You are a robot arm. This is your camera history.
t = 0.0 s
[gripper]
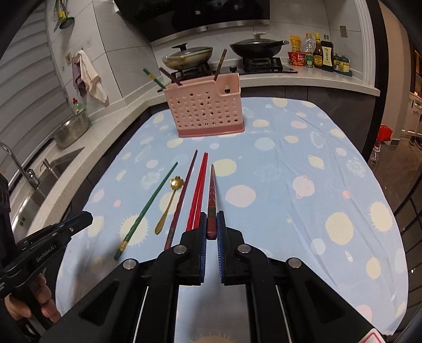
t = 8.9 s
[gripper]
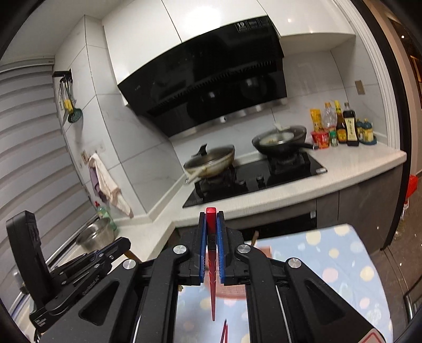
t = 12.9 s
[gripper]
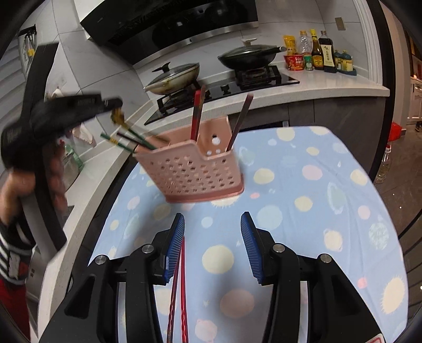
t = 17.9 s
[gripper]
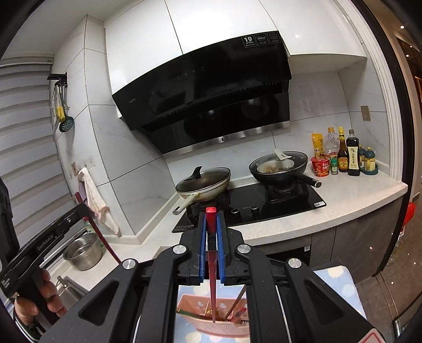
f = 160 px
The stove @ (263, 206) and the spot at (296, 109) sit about 27 in from each other.
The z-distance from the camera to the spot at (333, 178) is 30 in.
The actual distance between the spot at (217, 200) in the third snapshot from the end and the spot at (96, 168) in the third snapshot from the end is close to 26 in.
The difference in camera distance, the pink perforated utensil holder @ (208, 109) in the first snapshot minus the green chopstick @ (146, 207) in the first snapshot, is 3 in.
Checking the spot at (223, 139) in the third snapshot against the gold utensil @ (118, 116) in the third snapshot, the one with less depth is the gold utensil @ (118, 116) in the third snapshot.
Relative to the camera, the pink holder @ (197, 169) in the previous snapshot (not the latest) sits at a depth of 11 in.
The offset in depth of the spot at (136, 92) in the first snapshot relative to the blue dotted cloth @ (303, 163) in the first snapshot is 21 in.
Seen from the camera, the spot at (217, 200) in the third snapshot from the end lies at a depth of 32 in.
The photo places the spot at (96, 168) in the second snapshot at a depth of 28 in.
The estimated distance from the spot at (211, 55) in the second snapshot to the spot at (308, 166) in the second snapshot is 29 in.
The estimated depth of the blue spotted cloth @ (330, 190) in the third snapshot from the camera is 10 in.
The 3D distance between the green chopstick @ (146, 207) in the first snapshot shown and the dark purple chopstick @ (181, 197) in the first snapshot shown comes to 3 in.
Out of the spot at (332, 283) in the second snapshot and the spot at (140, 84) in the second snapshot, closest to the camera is the spot at (332, 283) in the second snapshot.
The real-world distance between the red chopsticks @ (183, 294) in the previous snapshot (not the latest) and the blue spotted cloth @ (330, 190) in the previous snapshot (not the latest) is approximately 13 in.
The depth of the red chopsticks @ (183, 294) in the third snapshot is 8 in.
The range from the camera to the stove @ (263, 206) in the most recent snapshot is 30 in.
